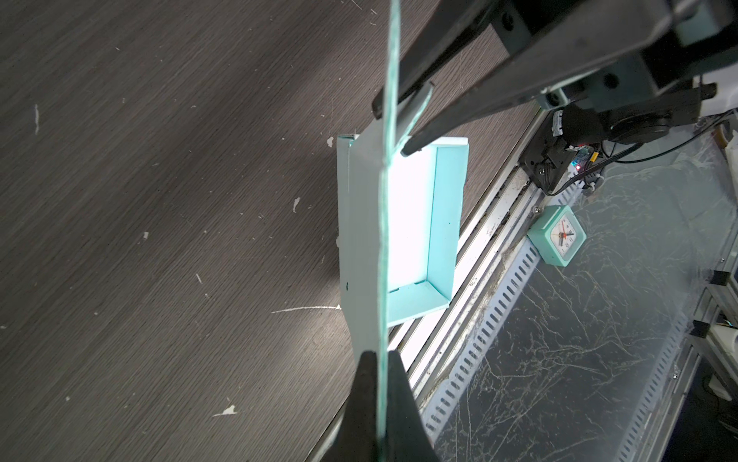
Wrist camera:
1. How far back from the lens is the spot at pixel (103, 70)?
0.226 m.
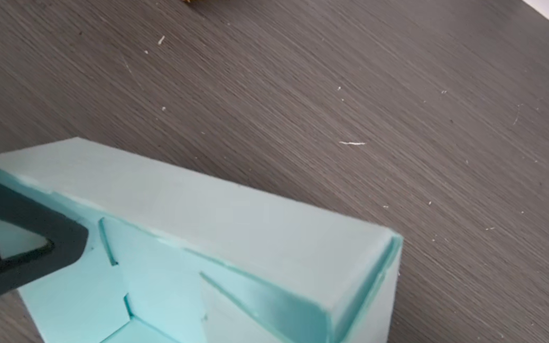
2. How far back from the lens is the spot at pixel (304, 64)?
0.351 m.
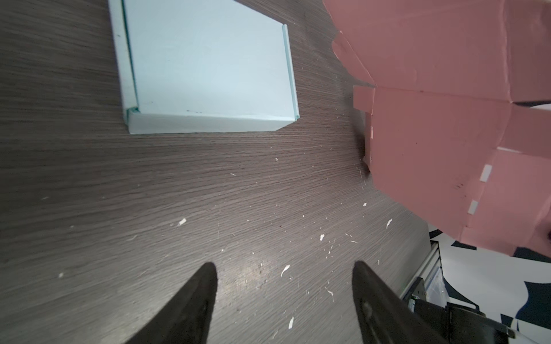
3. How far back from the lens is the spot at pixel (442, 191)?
0.250 m.
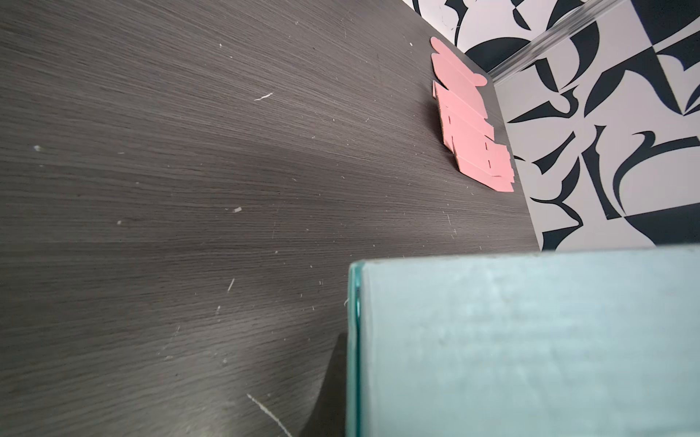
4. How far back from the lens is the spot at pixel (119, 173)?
0.168 m.
